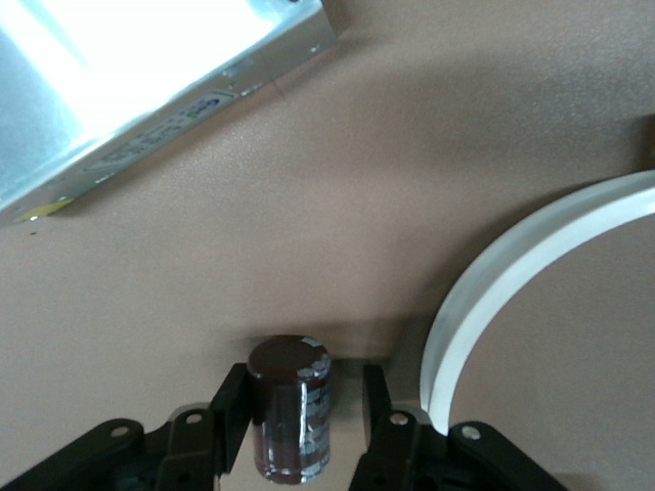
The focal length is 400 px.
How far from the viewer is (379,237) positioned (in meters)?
0.143

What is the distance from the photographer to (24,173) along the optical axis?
0.108m

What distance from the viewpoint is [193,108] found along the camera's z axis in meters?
0.115

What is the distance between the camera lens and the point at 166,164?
5.62 inches

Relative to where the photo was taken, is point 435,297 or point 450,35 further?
point 435,297

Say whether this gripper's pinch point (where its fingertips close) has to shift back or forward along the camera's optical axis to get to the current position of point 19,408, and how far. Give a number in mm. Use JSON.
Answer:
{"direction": "forward", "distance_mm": 20}

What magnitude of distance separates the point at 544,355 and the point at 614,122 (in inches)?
3.36

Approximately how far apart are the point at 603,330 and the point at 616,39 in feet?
0.321

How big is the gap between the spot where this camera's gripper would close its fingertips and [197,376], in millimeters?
48

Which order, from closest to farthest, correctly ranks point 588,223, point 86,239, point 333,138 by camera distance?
point 588,223, point 333,138, point 86,239

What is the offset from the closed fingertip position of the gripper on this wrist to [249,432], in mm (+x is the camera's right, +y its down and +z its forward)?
(-26, 19, 11)

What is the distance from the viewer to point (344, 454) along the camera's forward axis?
0.174m

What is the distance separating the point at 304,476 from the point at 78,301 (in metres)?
0.115

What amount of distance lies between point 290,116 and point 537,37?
0.080 meters

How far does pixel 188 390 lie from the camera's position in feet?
0.563

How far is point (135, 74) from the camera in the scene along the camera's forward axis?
97 millimetres

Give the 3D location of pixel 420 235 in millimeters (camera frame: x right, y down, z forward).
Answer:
(32, -5, 142)

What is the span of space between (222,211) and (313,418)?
82 mm

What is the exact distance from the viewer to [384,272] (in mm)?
147

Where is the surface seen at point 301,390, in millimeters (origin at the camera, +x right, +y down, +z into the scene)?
(-10, 48, 136)

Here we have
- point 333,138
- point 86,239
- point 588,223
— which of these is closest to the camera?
point 588,223

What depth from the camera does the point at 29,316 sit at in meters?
0.168

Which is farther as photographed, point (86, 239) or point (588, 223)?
point (86, 239)

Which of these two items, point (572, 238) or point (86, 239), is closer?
point (572, 238)

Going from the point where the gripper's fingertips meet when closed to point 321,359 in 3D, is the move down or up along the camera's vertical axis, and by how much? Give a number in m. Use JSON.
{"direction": "up", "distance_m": 0.022}

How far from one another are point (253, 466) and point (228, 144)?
0.144 meters

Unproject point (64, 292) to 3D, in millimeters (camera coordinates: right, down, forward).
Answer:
(-110, 17, 163)
